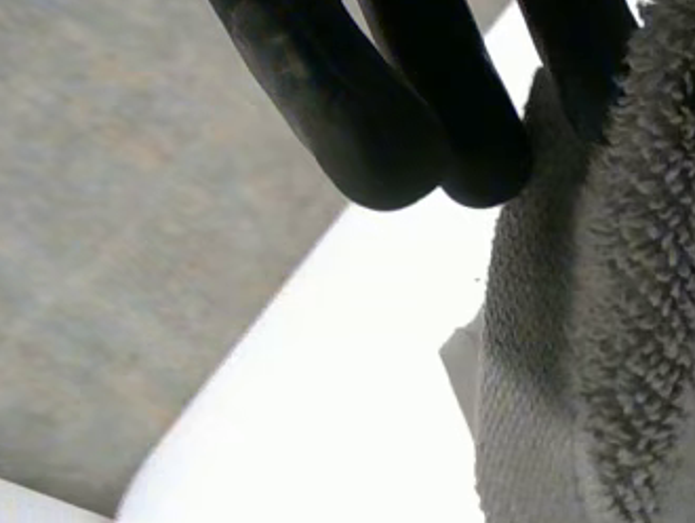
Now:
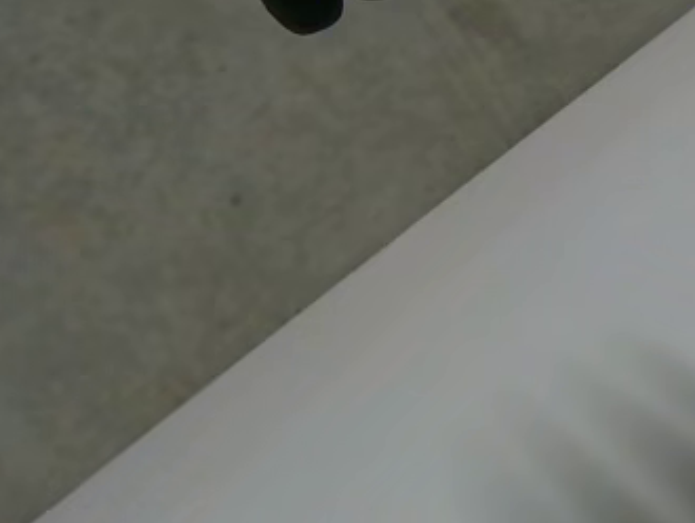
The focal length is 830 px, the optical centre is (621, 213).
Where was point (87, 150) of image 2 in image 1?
[136, 63]
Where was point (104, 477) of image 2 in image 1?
[238, 354]
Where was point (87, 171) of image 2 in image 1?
[142, 84]
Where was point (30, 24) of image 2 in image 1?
out of view
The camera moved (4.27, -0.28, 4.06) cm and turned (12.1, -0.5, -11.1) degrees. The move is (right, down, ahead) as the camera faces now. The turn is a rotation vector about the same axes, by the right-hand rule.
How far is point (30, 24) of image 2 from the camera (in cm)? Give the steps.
Match in image 1: out of view, so can't triangulate
Depth by eye ≈ 54.6 cm
